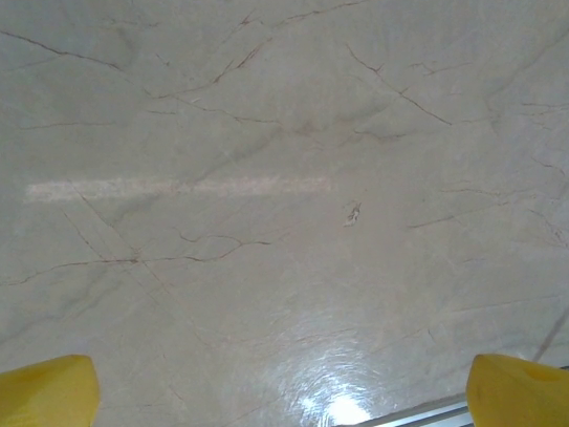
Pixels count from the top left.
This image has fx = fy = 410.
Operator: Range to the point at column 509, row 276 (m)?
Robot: It's roughly 0.244 m from the lens.
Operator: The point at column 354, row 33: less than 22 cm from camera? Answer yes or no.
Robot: Yes.
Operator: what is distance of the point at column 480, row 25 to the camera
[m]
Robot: Close to 0.149 m.
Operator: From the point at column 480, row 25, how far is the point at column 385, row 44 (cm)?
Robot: Around 3.9 cm.
